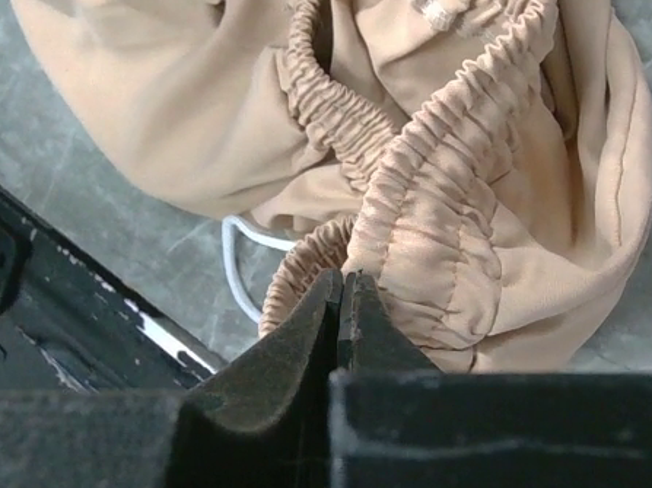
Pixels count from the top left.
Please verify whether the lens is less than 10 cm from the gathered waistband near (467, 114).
No

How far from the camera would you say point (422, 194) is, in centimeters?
14.9 cm

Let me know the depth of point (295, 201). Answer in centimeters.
26.0 cm

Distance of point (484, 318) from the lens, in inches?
6.3 in

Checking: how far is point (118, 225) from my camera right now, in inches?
14.7 in

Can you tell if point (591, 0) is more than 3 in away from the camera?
Yes

